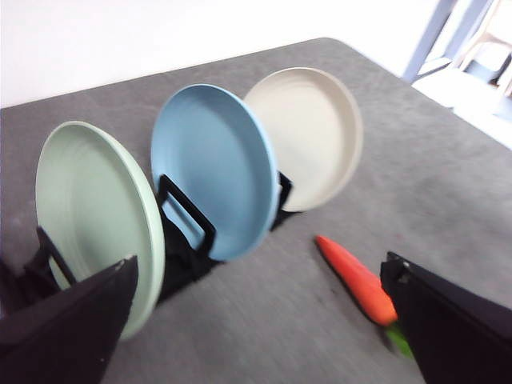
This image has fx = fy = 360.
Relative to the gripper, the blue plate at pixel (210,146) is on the left.
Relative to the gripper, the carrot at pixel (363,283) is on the right.
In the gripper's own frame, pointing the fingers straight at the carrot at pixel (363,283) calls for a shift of 13 cm right and 19 cm down.
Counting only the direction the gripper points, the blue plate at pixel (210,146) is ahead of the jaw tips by 31 cm.
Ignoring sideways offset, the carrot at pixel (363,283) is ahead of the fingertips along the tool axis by 27 cm.
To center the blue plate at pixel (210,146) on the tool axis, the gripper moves 6 cm left and 3 cm down.
